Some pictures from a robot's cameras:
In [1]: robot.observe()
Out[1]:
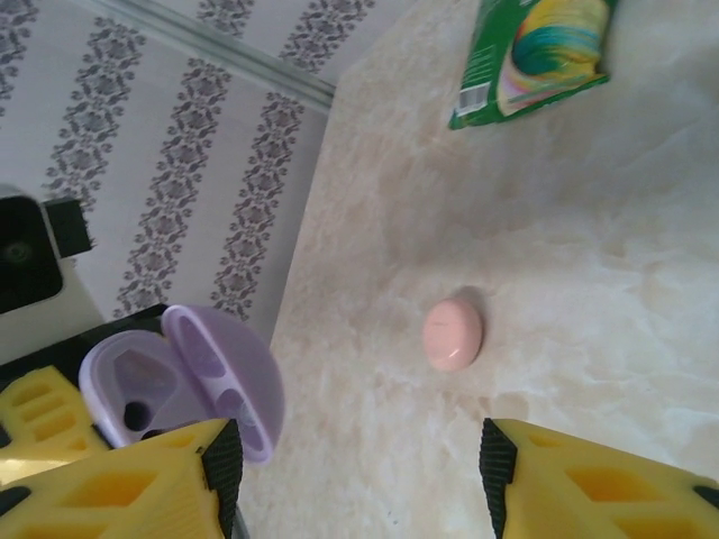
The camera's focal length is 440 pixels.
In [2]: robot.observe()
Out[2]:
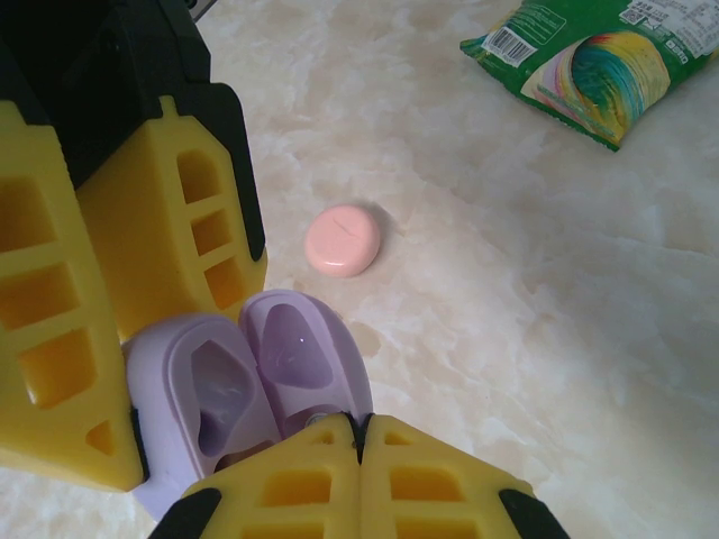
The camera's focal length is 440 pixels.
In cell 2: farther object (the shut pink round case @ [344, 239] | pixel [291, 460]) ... the shut pink round case @ [344, 239]
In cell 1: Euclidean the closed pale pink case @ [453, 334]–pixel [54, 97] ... 68.1 centimetres
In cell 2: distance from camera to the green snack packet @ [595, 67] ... 26.4 centimetres
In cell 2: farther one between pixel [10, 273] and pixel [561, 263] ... pixel [561, 263]
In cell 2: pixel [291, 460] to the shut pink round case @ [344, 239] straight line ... 20.9 centimetres
